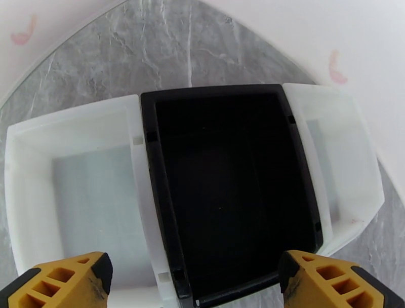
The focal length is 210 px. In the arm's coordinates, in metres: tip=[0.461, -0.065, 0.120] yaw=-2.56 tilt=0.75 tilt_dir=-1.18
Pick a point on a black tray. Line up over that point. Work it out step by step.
Black tray: pixel (213, 90)
Going straight down, the gripper lands at: (177, 238)
Error right in the image ≈ 0.016 m
Error up in the image ≈ 0.113 m
Image right, in the arm's axes = (cos(yaw), sin(yaw)) = (cos(-2.56), sin(-2.56)) = (-0.836, -0.549)
Image up, in the arm's axes = (-sin(yaw), cos(yaw)) = (0.549, -0.836)
Move = error right × image right + error up × image up = 0.016 × (-0.836, -0.549) + 0.113 × (0.549, -0.836) = (0.049, -0.103) m
Target = tip + move = (0.461, -0.065) + (0.049, -0.103) = (0.510, -0.168) m
Length of the move = √(0.049² + (-0.103)²) = 0.114 m
Lined up before moving (within 0.02 m)? 0.114 ≥ 0.02, so no
